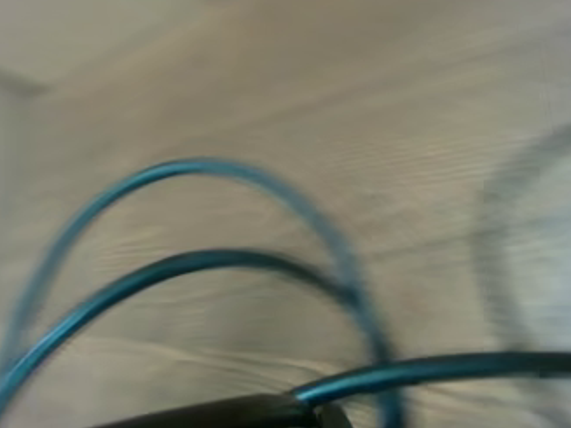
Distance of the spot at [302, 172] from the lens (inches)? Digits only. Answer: 17.7
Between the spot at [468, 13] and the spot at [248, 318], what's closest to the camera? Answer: spot at [468, 13]
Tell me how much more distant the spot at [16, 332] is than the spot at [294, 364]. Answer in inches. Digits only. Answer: 14.0
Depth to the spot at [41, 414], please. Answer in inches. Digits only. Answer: 26.4
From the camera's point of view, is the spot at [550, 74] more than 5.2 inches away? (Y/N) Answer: Y.
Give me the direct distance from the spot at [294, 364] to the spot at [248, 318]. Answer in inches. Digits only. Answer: 2.4
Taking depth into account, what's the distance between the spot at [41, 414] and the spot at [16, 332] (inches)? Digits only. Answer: 5.7
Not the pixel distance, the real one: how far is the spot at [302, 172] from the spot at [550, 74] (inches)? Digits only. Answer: 7.7
